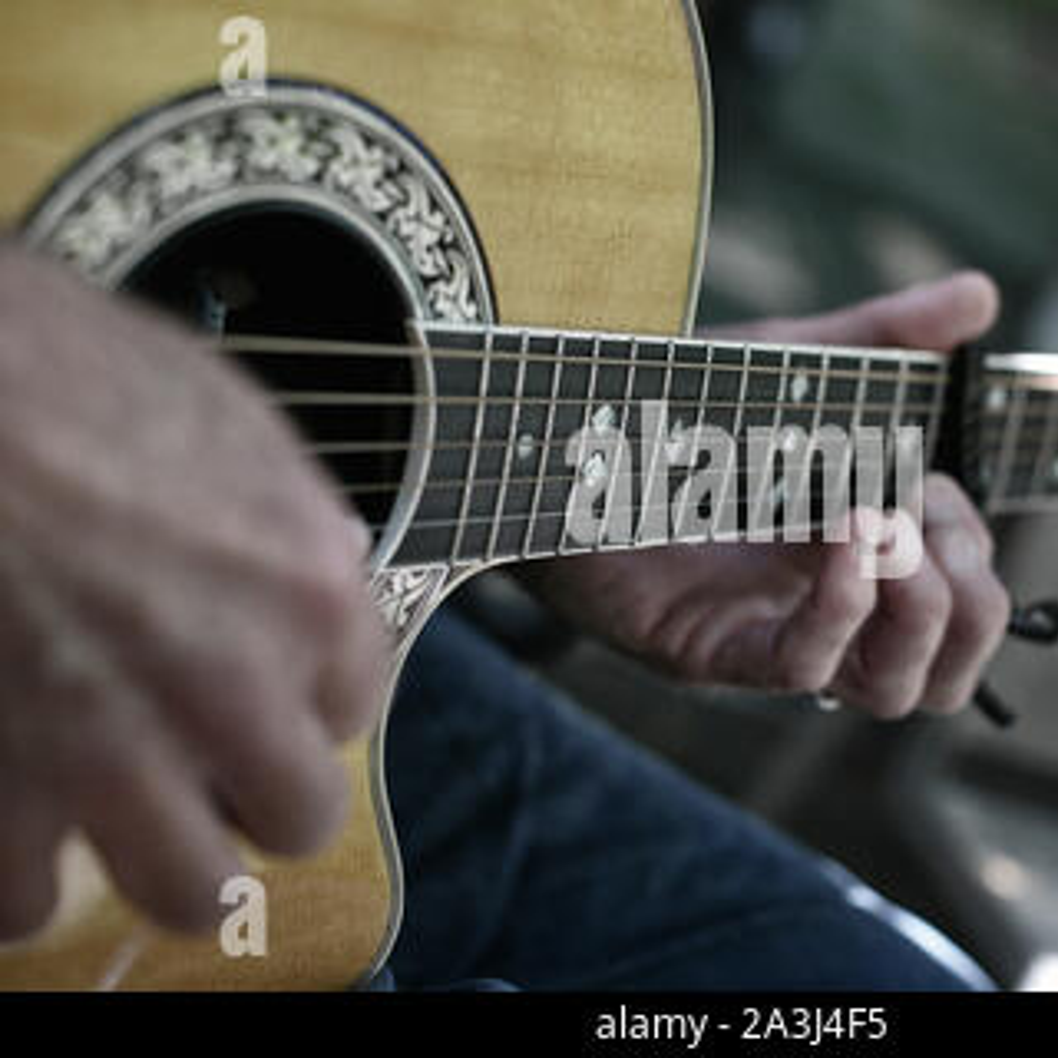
the guitar sound hole seen at <305, 305> rearward offset from the point at <11, 299>	5.8in
farther from lens, the point at <930, 550> or the point at <133, 170>	the point at <930, 550>
the point at <603, 854> range from camera	40.2in
the guitar sound hole seen at <305, 305> → the point at <11, 299> length	6.1in
real distance the point at <930, 550> to the point at <133, 170>	15.2in
